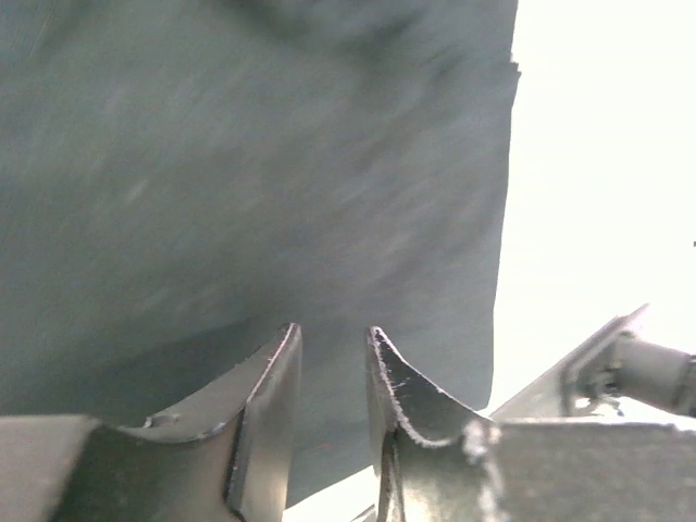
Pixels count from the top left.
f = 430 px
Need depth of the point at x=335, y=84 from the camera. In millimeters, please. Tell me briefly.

Close to 179 mm.

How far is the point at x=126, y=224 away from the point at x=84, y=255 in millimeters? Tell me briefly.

~16 mm

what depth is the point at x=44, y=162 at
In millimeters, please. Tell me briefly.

About 123 mm.

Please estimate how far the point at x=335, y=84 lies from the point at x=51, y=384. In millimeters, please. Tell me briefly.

They're about 152 mm apart.

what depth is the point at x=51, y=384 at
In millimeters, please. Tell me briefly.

It's roughly 134 mm from the lens.

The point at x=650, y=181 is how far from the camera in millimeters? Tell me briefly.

424 mm, roughly.

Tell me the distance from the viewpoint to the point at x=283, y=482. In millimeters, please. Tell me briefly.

The depth is 103 mm.

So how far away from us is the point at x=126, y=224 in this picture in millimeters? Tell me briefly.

Roughly 140 mm from the viewpoint.

